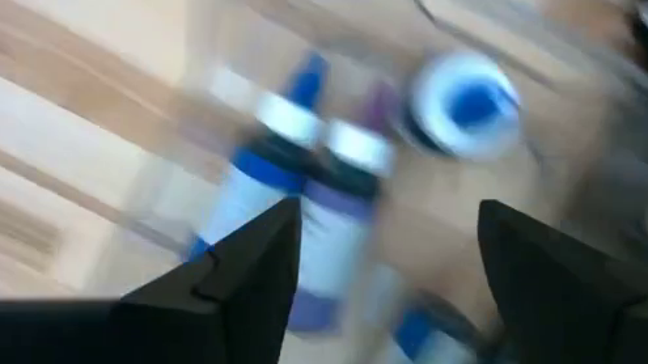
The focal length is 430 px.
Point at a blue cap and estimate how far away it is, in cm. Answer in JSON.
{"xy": [303, 91], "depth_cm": 19.7}
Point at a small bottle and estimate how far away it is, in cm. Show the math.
Location: (270, 160)
Endpoints: (237, 149), (304, 180)
Span in pixels = √((304 - 237)² + (180 - 149)²) = 74 px
True span ≈ 3.3 cm
Distance from the camera = focal length × true span / span in pixels = 430 × 3.3 / 74 = 19.2 cm
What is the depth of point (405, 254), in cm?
22.9
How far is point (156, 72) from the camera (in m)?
0.222
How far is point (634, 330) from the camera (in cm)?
5.5
